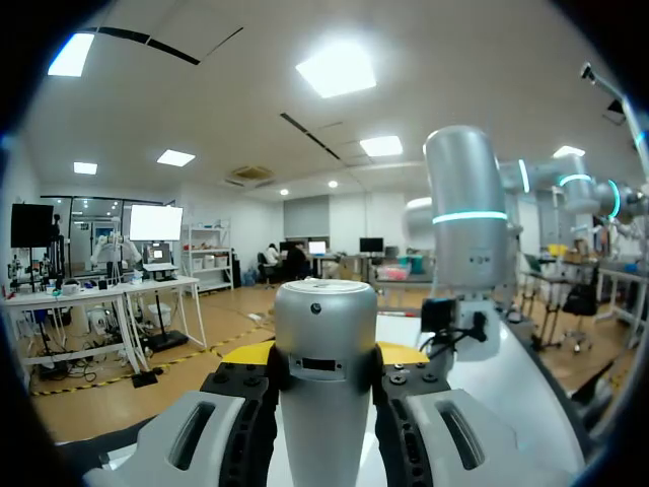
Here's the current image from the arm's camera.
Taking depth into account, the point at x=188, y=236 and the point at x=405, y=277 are 175.6 inches apart.
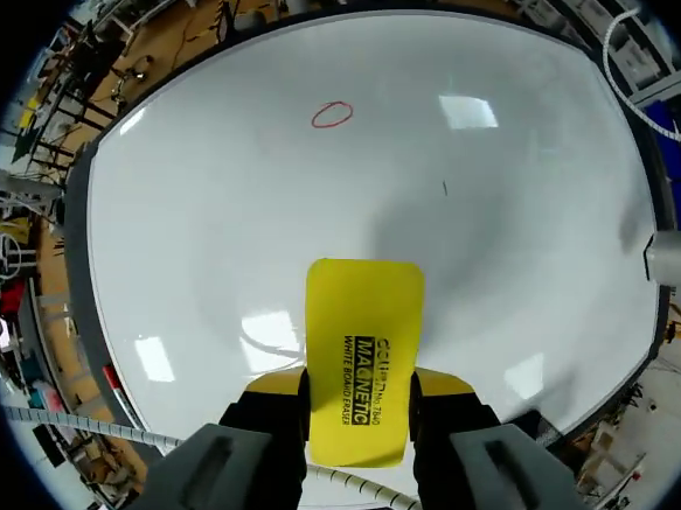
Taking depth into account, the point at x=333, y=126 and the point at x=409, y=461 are 12.8 inches apart.
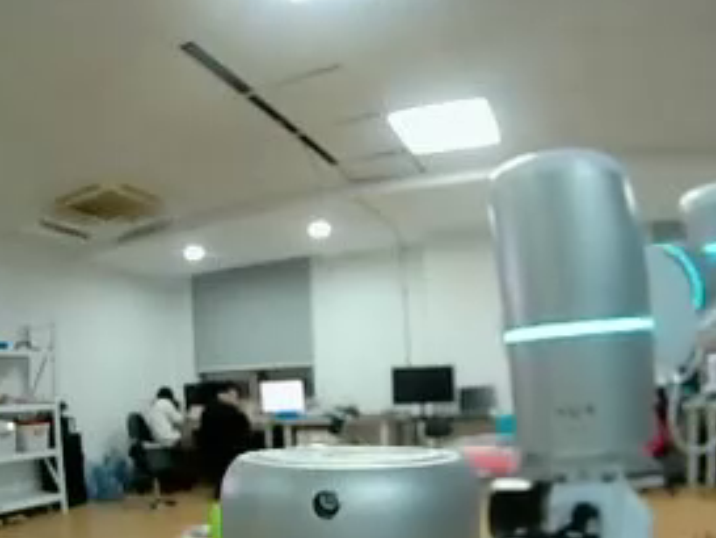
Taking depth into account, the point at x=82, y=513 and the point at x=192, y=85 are 143.5 inches apart.
